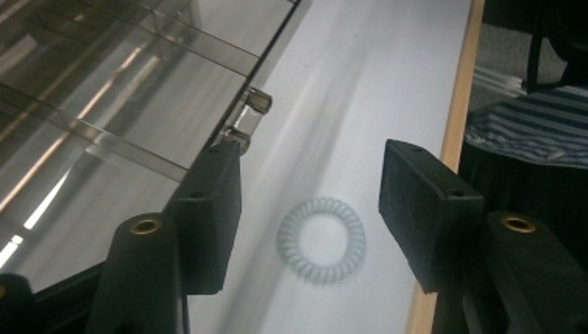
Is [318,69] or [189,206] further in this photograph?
[318,69]

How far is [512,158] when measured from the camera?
0.282 metres

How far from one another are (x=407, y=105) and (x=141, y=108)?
0.204 metres

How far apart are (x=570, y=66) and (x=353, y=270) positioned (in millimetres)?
320

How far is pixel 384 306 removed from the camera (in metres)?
0.194

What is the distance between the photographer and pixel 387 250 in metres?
0.211

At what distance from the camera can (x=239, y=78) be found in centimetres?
26.8

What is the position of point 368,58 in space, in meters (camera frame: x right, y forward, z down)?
(0.065, 0.294, -0.093)

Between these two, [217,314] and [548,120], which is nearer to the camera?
[217,314]

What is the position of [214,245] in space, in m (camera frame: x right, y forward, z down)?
(-0.019, 0.079, 0.019)

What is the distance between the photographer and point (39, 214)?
190 mm

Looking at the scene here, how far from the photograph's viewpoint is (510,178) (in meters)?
0.275

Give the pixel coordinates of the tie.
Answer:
(322,239)

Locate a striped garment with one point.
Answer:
(535,130)

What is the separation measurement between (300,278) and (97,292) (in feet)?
0.504

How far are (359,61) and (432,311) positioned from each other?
0.656 ft

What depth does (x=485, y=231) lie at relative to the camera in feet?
0.243

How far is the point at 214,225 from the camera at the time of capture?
7.8 centimetres

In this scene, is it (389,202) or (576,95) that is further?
(576,95)
